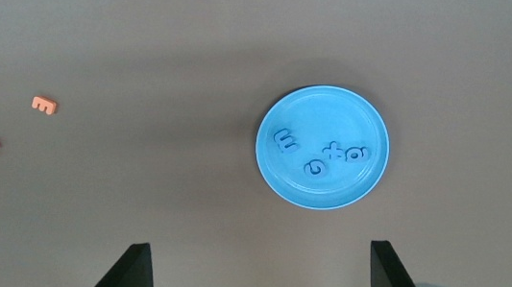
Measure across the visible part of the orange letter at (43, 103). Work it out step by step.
Actual span ≈ 3.8 cm
Edges: (33, 99), (56, 109)
Apparent span = √((56 - 33)² + (109 - 99)²) = 25 px
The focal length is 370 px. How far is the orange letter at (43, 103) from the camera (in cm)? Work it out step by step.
Depth = focal length × actual span / apparent span = 370 × 3.8 / 25 = 56.2 cm
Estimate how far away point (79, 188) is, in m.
0.616
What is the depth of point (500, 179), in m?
0.572
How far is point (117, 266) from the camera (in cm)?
12.7
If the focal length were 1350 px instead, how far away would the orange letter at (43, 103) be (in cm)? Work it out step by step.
Depth = focal length × actual span / apparent span = 1350 × 3.8 / 25 = 205.2 cm
